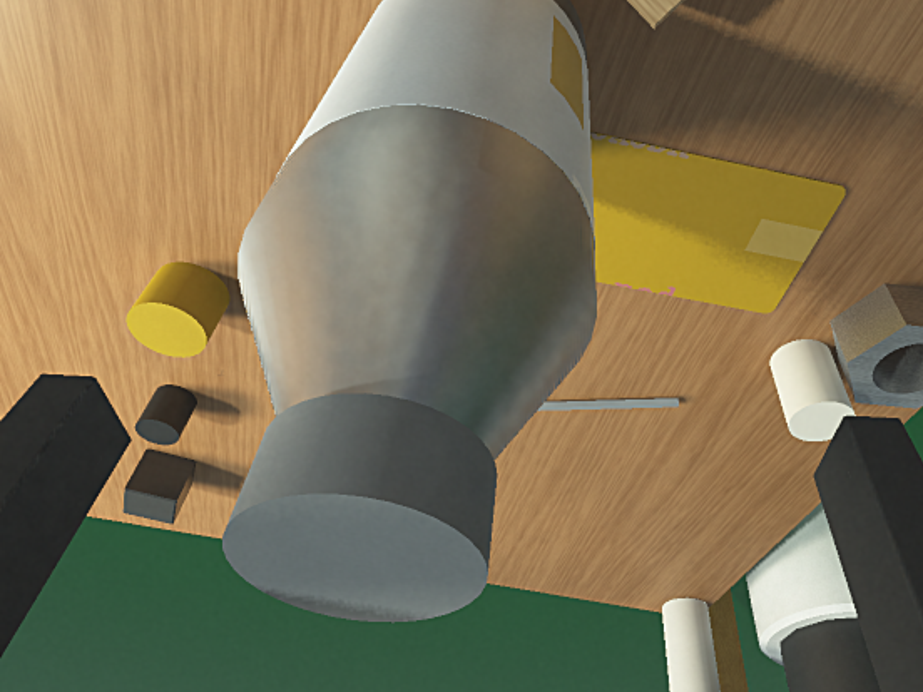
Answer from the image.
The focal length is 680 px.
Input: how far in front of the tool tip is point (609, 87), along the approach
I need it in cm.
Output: 11.6
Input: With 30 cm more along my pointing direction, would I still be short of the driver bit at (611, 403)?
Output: nope
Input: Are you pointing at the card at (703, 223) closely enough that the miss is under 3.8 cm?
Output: nope
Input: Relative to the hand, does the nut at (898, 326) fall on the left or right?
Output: right
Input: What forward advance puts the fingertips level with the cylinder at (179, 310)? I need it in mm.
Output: 96
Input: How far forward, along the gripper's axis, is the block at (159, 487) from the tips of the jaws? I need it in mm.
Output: 101
